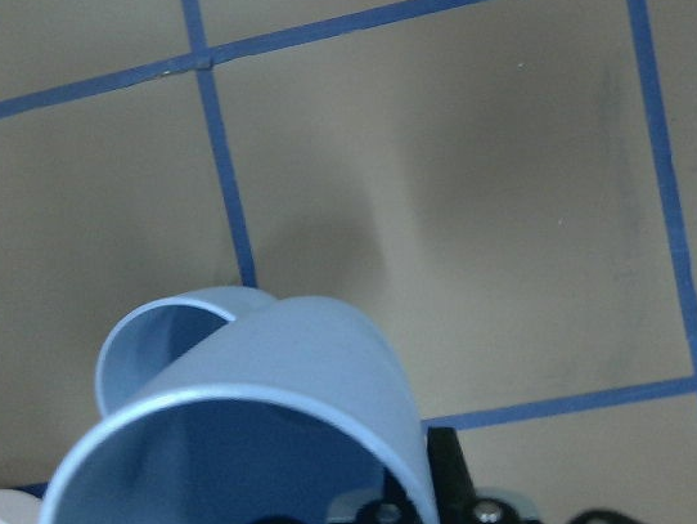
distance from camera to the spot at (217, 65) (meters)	0.341
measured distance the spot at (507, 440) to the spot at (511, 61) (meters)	0.214
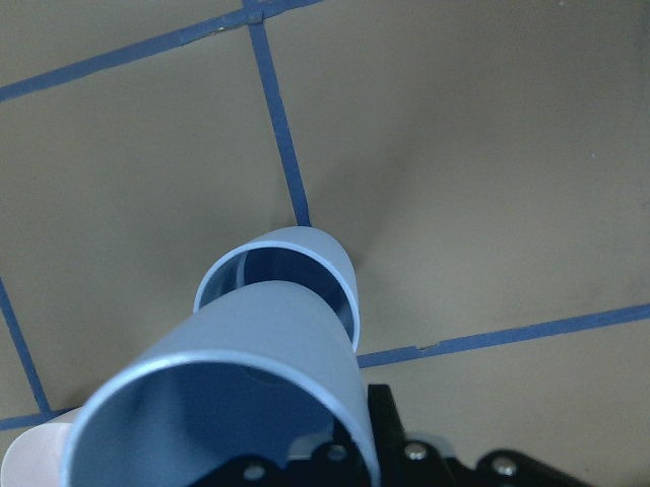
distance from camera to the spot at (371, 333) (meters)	0.319
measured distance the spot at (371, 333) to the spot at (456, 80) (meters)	0.170
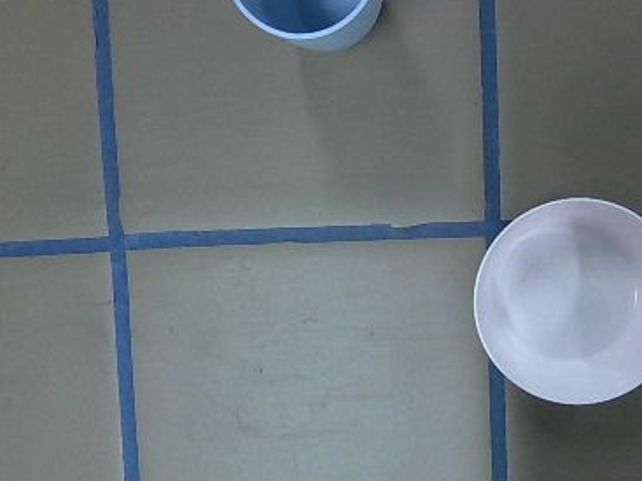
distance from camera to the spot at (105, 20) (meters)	0.527
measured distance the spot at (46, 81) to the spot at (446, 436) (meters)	0.337
